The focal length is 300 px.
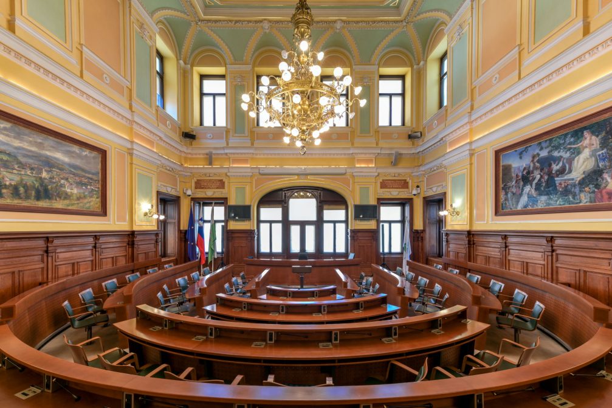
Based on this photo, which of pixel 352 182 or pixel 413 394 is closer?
pixel 413 394

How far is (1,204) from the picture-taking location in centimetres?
462

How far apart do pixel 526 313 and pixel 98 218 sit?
9107 millimetres

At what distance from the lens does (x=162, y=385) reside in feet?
7.22

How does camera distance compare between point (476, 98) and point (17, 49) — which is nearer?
point (17, 49)

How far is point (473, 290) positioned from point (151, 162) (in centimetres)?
906

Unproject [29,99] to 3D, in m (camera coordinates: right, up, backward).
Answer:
(-4.68, 1.77, -5.08)

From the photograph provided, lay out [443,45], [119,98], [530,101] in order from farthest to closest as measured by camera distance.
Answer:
1. [443,45]
2. [119,98]
3. [530,101]

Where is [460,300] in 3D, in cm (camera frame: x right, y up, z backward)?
(322, -200, -627)

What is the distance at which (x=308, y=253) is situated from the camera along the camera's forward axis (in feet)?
40.9

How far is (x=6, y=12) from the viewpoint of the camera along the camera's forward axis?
480cm

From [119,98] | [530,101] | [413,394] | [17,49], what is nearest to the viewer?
[413,394]

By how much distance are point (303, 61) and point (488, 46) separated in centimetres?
514

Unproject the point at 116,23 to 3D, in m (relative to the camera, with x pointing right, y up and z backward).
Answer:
(-4.79, 4.57, -7.61)

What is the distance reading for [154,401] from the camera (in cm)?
228

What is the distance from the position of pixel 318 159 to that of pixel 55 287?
895cm

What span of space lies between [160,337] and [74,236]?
3912mm

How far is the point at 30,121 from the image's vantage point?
5.12 m

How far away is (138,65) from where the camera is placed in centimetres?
859

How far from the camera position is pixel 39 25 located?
5305mm

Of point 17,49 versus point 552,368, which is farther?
point 17,49

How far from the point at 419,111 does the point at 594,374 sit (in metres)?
10.7

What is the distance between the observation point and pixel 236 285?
764 centimetres
